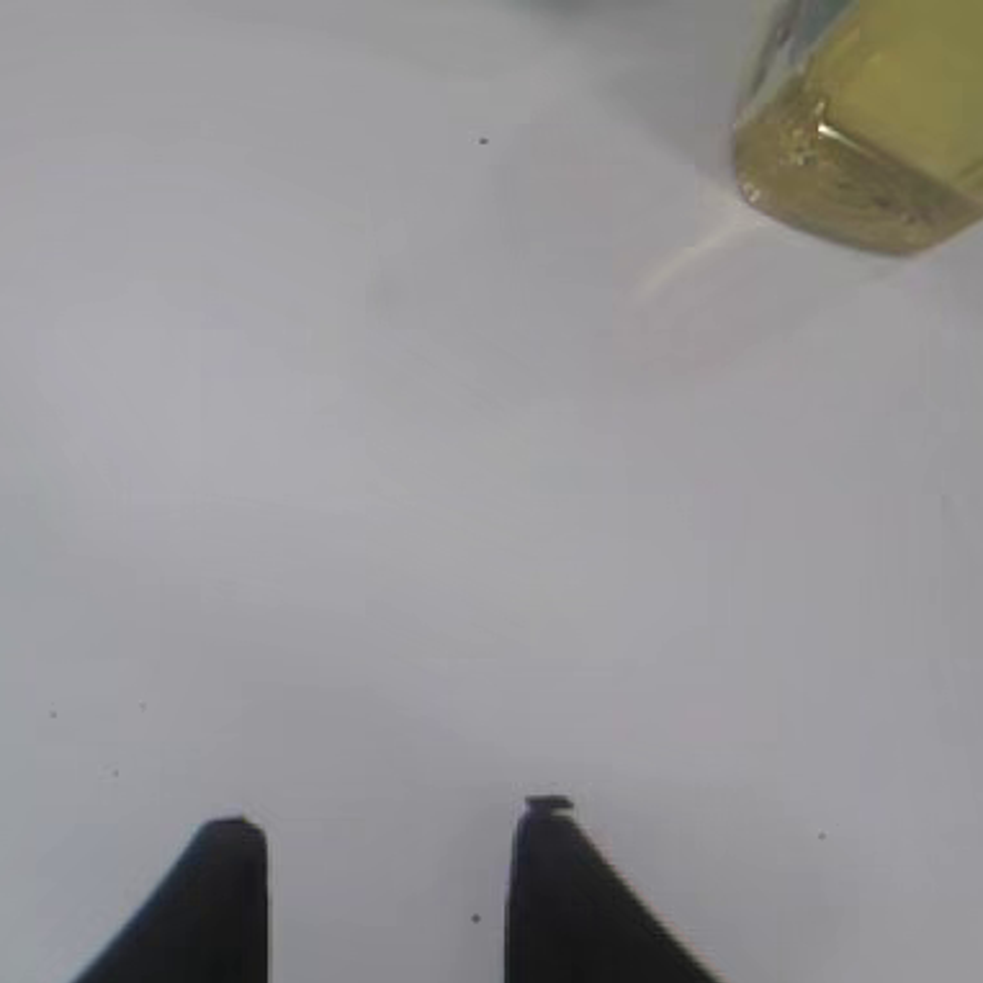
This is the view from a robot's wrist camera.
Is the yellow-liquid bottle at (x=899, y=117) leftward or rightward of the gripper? Right
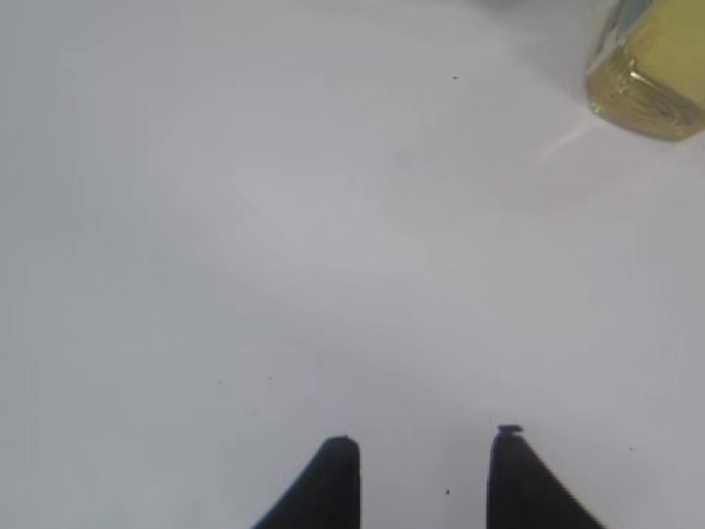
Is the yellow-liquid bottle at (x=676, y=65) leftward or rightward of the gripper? Right
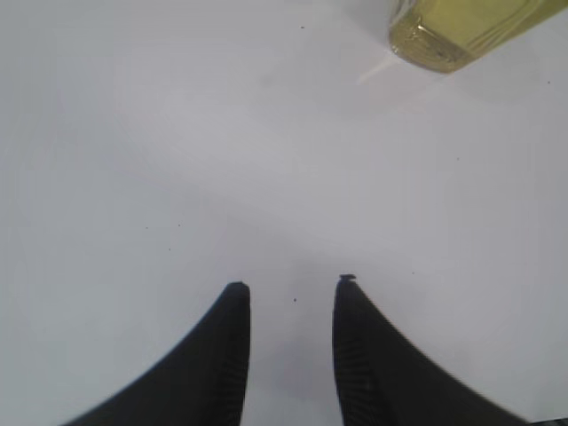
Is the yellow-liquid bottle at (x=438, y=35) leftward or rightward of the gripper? Right
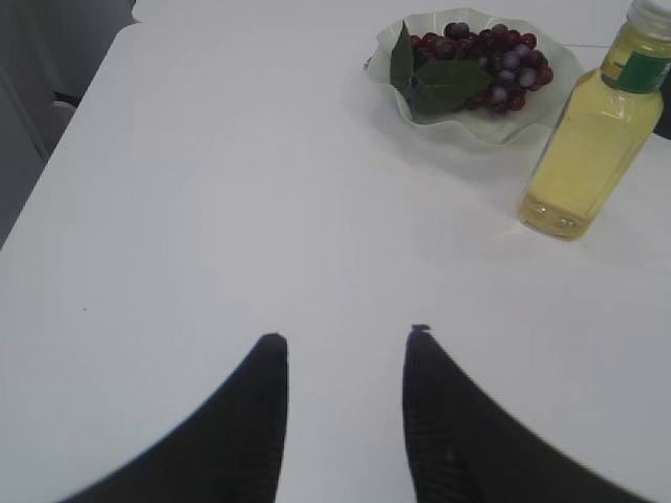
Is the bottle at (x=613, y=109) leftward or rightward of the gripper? Right
